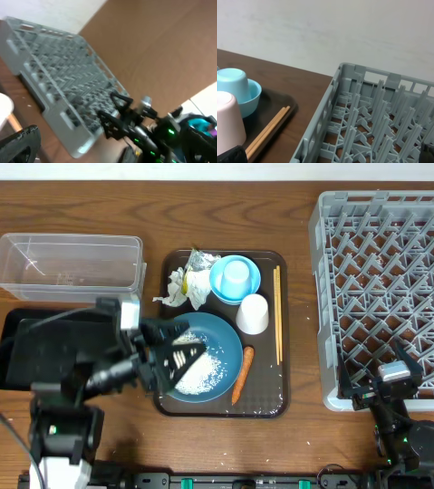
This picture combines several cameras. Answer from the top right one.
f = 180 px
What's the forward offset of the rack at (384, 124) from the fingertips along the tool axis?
Roughly 19.7 cm.
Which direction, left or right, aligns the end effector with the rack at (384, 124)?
Right.
